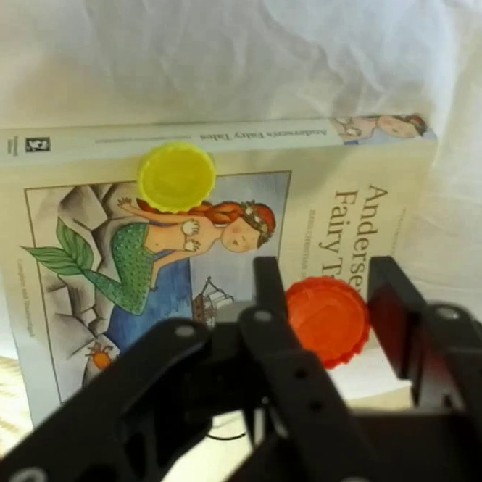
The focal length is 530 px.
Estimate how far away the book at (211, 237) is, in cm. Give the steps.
Actual size: about 19.8 cm
Edges: (4, 278), (416, 198)
Apparent size = sqrt((416 - 4)^2 + (278 - 198)^2) = 420 px
Distance from the camera = focal length * actual size / apparent size = 530 * 19.8 / 420 = 25.0 cm
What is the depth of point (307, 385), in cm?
9.4
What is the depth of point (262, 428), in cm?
10.5
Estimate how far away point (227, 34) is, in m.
0.205
